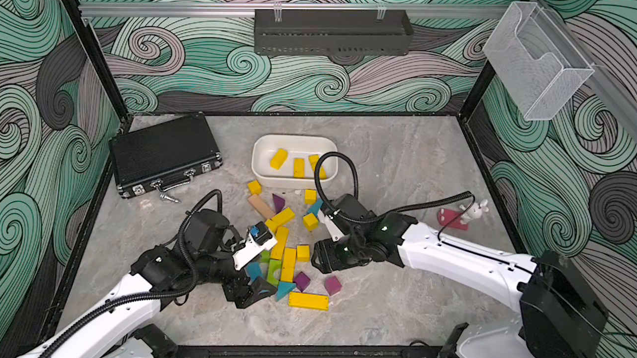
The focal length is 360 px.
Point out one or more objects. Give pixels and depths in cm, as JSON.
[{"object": "magenta cube block", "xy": [332, 285], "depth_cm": 86.3}, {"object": "yellow long block at front", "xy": [309, 301], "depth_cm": 83.6}, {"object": "purple triangle block", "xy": [278, 202], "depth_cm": 99.5}, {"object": "purple cube block", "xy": [301, 281], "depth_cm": 85.6}, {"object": "black aluminium carrying case", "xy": [144, 158], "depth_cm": 104.0}]
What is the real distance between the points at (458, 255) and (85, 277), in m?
0.828
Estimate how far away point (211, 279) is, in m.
0.640
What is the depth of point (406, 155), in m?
1.128
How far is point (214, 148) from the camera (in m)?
1.076
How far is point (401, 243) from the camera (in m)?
0.572
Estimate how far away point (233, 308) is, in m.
0.835
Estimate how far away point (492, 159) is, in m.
1.137
